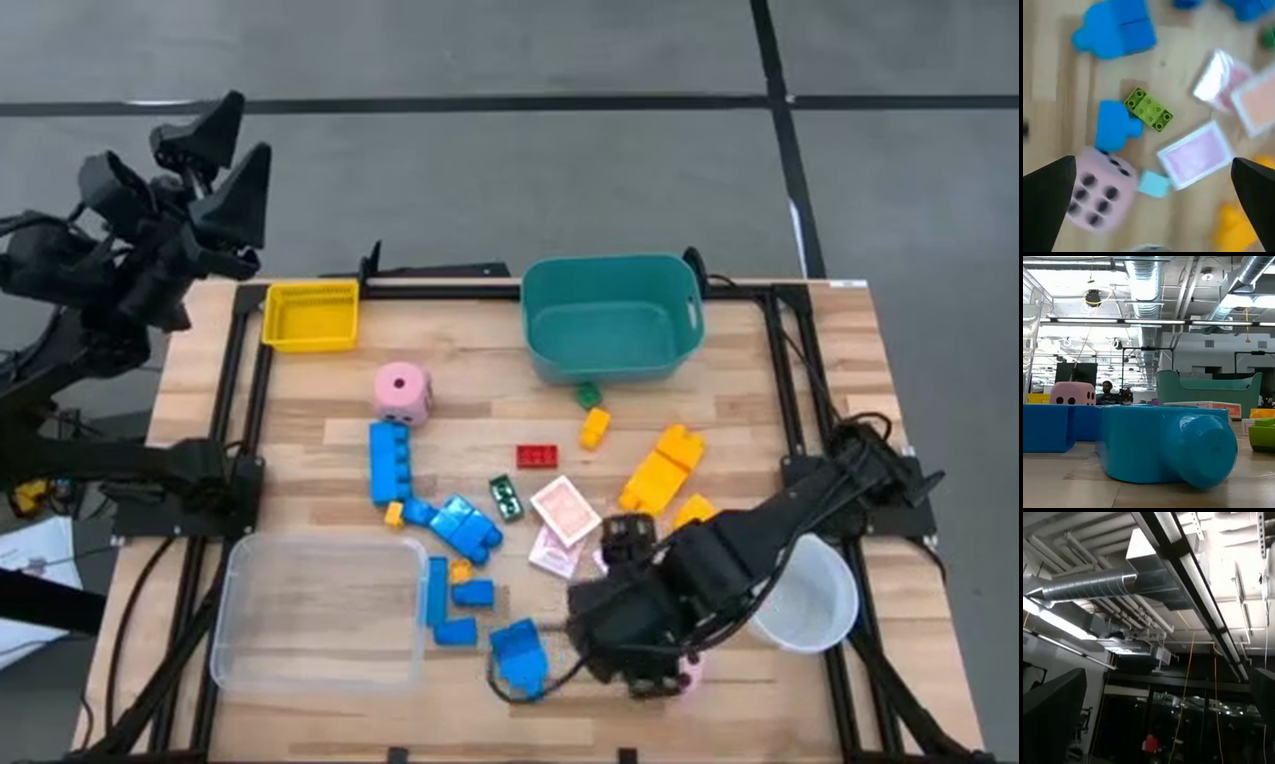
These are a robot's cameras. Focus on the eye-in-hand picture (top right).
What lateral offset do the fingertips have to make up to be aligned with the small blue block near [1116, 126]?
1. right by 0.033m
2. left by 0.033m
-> 2.
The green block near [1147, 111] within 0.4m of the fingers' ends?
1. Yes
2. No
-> 1.
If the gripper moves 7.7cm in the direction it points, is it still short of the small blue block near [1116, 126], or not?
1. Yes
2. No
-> 1.
